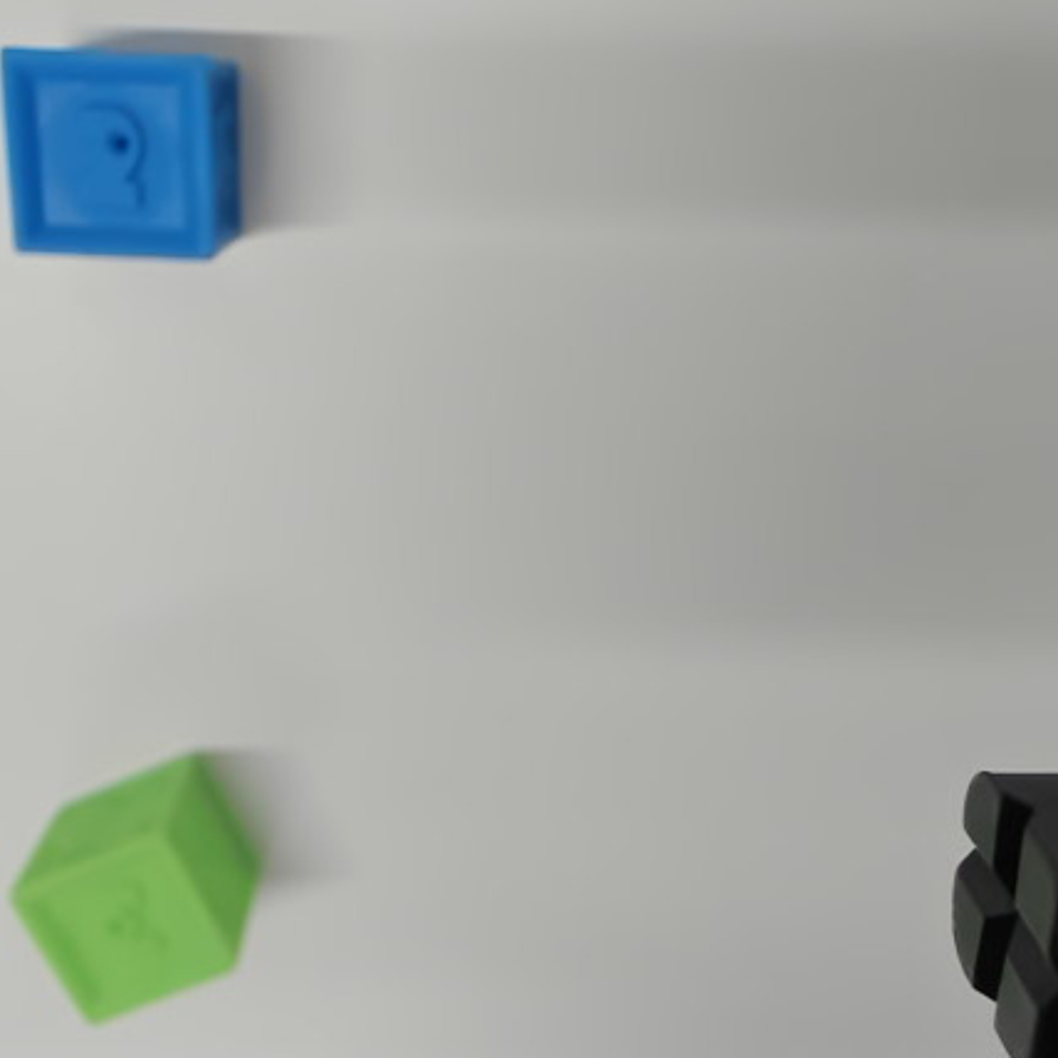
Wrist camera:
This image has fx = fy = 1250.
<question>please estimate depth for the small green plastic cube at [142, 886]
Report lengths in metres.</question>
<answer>0.40 m</answer>
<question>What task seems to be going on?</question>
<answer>Probably picking up or sorting blocks.</answer>
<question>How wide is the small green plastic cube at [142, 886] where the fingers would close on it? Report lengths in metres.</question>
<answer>0.08 m</answer>
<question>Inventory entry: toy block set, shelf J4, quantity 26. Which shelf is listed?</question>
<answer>Shelf J4.</answer>
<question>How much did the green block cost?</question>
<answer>I can't tell its price from the photo.</answer>
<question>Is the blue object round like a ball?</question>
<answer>No, it's block-shaped.</answer>
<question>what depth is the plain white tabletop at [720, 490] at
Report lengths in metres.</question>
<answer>0.42 m</answer>
